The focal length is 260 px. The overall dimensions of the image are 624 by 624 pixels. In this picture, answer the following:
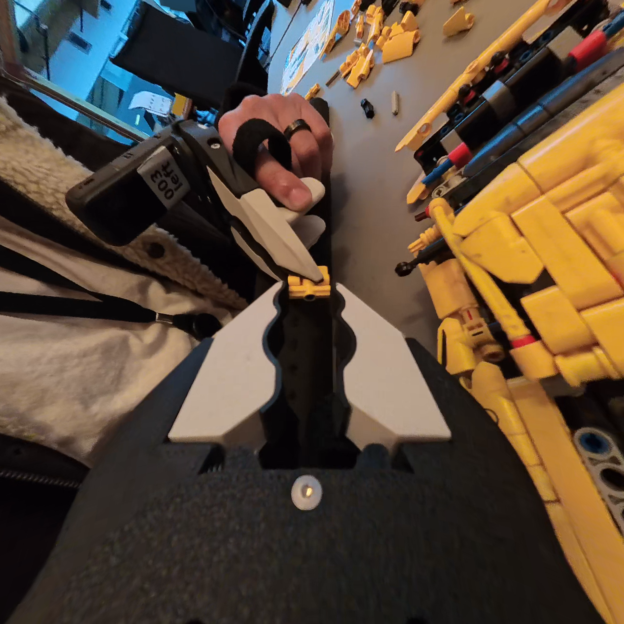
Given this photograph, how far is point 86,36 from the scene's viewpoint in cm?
440.4

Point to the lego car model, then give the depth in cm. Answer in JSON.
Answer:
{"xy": [547, 270], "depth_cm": 6.5}

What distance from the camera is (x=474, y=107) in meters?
0.137

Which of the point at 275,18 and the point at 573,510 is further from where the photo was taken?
the point at 275,18

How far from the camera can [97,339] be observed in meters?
0.211

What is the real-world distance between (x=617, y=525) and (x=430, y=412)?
0.159 feet

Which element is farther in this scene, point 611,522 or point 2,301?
point 2,301

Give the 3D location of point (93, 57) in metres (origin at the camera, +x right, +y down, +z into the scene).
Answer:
(-3.730, -4.345, 4.461)

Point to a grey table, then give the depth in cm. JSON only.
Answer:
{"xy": [364, 162], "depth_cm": 23.8}

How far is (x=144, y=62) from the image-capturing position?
83.9cm

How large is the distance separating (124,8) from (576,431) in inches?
306.73

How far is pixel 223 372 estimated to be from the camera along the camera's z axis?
8.0cm

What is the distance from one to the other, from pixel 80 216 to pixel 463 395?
0.776ft

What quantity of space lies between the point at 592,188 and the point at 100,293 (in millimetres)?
300

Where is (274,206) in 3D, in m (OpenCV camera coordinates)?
(-0.021, -0.060, 0.149)

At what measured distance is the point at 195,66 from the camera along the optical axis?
0.919m

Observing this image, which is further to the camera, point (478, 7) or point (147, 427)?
point (478, 7)

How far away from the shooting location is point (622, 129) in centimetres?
6.0

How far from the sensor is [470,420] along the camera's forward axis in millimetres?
66
